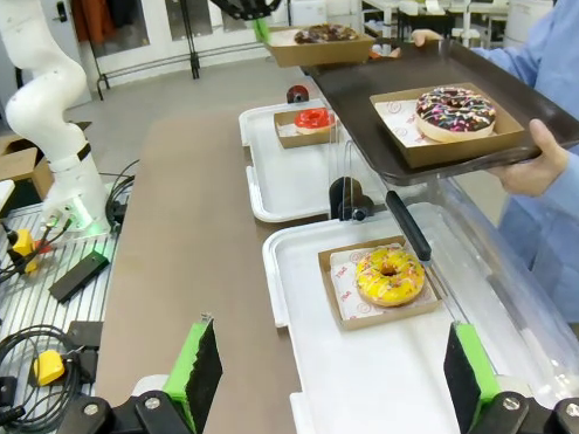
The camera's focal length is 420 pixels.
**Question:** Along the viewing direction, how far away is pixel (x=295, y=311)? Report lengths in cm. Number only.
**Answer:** 55.6

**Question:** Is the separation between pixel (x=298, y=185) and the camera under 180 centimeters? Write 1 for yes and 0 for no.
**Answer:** 1

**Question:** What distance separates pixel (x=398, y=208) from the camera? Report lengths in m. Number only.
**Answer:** 0.400

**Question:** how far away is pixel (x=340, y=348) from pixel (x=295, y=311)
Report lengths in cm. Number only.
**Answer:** 8.4

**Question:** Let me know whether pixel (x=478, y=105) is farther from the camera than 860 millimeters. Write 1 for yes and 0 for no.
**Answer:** 0

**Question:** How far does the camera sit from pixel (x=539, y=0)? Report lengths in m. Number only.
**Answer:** 2.575

